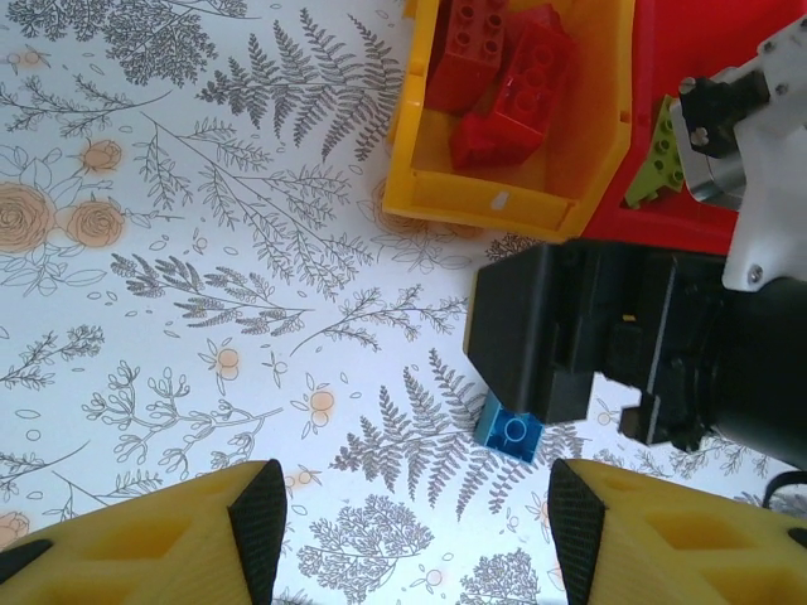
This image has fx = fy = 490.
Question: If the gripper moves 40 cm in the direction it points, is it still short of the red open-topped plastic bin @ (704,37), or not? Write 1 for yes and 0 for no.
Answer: 0

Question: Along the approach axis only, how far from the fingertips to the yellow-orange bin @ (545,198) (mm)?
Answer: 207 mm.

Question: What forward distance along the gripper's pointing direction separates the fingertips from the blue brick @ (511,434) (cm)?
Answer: 15.5 cm.

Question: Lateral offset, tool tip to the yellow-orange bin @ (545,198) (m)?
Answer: 0.075 m to the right.

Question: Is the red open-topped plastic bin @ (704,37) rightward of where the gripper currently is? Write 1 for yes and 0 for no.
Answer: 1

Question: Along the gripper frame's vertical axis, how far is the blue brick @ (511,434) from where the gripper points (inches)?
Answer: 4.8 in down.

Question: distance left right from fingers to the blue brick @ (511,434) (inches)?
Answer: 2.3 in to the right.

